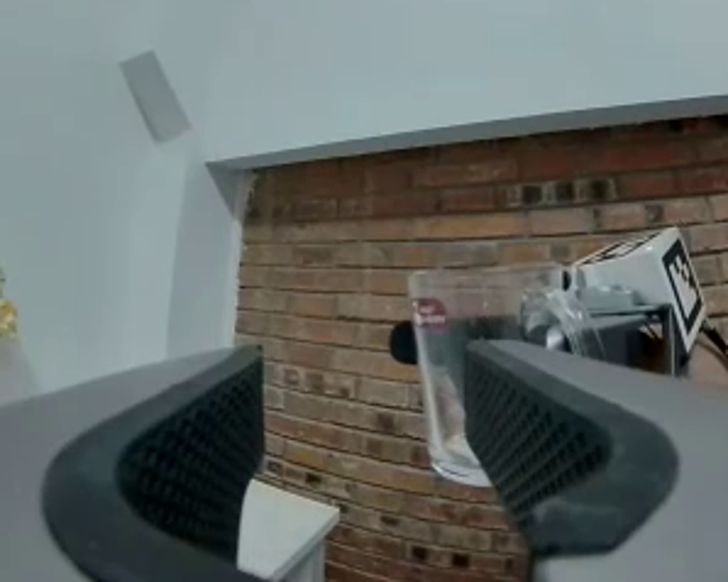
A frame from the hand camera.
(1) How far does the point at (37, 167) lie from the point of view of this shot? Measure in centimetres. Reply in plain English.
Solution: The estimated depth of the point at (37, 167) from the camera is 60.7 centimetres.
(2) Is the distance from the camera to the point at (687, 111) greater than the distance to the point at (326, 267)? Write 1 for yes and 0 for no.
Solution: 0
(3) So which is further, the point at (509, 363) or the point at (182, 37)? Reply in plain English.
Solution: For the point at (509, 363) versus the point at (182, 37), the deeper object is the point at (182, 37).
